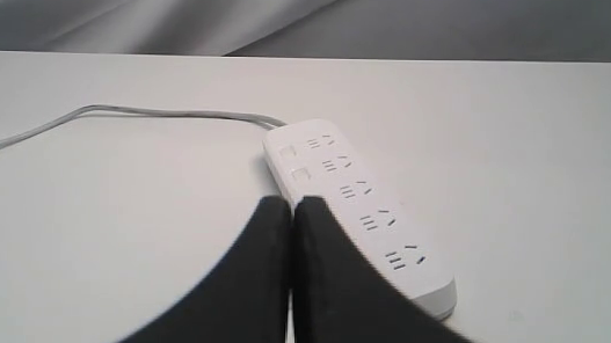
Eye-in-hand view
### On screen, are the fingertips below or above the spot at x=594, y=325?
The fingertips appear above the spot at x=594, y=325 in the photo.

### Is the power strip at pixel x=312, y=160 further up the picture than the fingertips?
Yes.

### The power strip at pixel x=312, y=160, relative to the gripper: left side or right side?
For the power strip at pixel x=312, y=160, it's right.

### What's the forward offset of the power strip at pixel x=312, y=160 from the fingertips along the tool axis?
Approximately 338 mm.

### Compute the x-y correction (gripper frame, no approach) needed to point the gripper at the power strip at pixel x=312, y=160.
Shift 26 mm right and 138 mm down.

